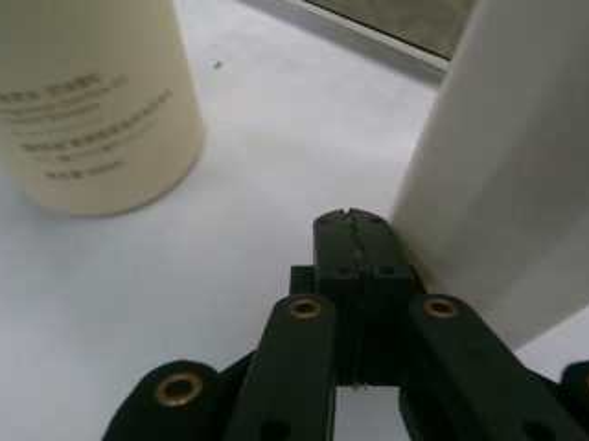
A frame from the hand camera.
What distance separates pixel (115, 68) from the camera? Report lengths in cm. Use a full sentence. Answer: Relative to the camera, pixel (115, 68) sits at a depth of 11.6 cm.
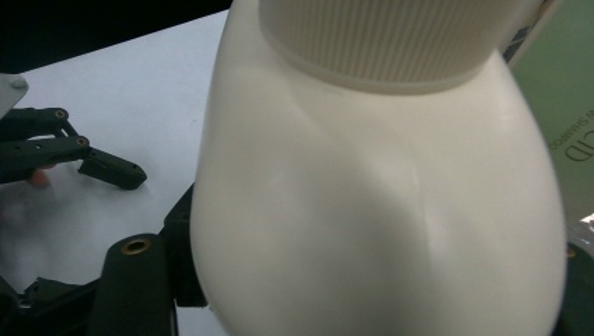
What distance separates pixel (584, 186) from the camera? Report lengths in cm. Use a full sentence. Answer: Relative to the camera, pixel (584, 186) sits at a depth of 13.0 cm.
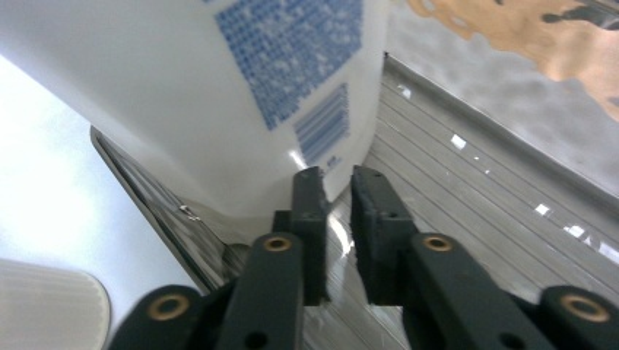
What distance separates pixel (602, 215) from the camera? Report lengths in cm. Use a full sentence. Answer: Relative to the camera, pixel (602, 215) sits at a depth of 14.6 cm.
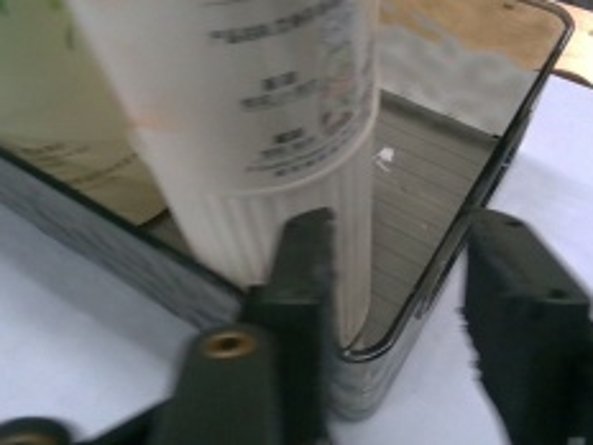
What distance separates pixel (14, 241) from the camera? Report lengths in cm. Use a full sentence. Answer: Relative to the camera, pixel (14, 241) sits at a depth of 25.3 cm.
